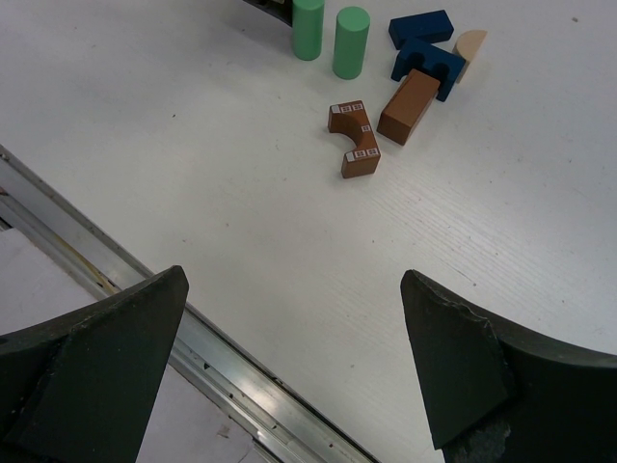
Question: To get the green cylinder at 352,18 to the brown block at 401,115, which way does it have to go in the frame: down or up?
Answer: Down.

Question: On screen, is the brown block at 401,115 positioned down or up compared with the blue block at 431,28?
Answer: Down.

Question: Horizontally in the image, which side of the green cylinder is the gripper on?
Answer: Left.

